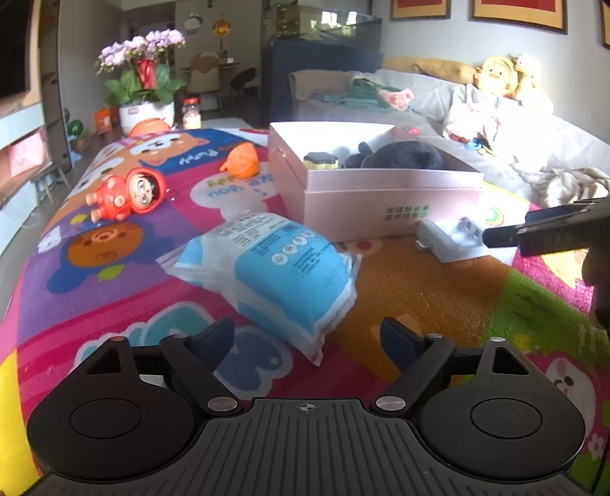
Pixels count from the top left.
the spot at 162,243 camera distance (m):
0.235
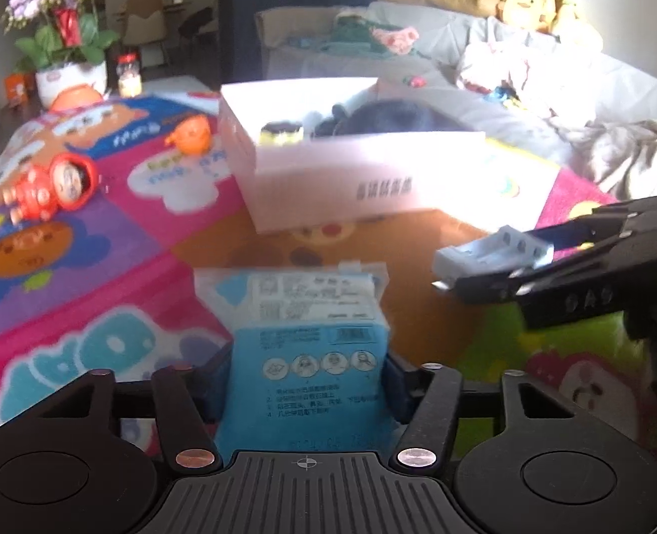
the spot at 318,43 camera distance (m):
1.494
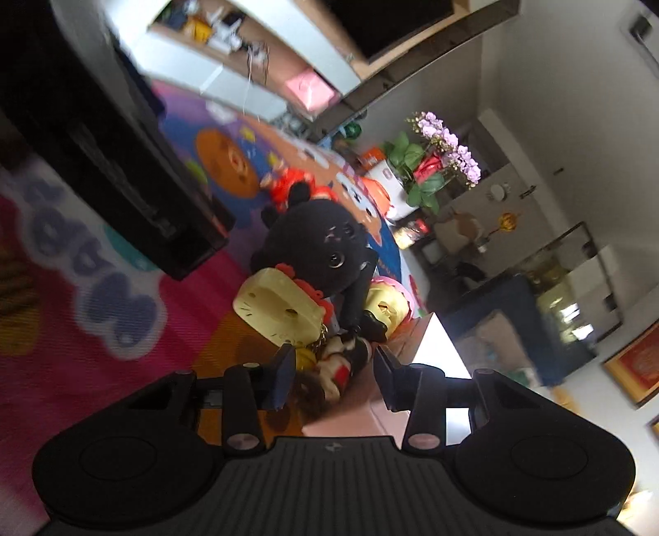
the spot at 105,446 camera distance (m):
0.044
